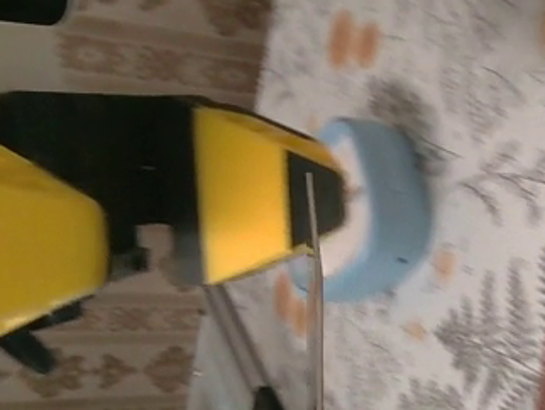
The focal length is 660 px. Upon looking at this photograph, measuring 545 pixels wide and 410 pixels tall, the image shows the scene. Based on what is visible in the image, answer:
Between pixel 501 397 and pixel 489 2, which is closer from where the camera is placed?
pixel 501 397

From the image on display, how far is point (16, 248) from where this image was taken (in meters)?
0.12

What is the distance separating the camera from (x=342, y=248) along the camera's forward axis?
1.170 ft

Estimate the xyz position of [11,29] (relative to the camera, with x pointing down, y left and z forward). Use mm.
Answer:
(-48, 72, 191)

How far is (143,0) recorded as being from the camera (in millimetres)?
616

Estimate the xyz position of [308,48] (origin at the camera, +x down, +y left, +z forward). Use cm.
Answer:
(-11.8, -2.8, 50.9)

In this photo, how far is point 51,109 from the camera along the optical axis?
19.4 centimetres

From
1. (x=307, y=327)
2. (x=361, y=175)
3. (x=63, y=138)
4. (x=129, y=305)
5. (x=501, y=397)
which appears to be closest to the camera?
(x=63, y=138)

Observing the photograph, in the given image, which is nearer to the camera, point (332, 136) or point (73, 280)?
point (73, 280)

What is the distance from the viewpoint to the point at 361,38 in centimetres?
42.8

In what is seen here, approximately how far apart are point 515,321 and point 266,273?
312 mm

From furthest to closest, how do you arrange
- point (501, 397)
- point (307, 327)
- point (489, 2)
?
1. point (307, 327)
2. point (489, 2)
3. point (501, 397)

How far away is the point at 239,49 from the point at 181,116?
46.3 cm

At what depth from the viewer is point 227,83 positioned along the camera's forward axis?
26.37 inches

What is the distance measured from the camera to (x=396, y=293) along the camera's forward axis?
368mm

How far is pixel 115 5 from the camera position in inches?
24.06

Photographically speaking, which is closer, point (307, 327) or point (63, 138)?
point (63, 138)

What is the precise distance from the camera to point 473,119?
315 mm

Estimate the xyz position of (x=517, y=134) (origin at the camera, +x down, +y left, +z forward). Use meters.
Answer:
(-0.030, -0.107, 0.285)

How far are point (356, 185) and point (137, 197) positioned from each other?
155mm

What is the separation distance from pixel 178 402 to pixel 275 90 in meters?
0.43

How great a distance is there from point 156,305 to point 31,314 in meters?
0.64

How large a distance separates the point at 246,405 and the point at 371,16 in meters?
0.35
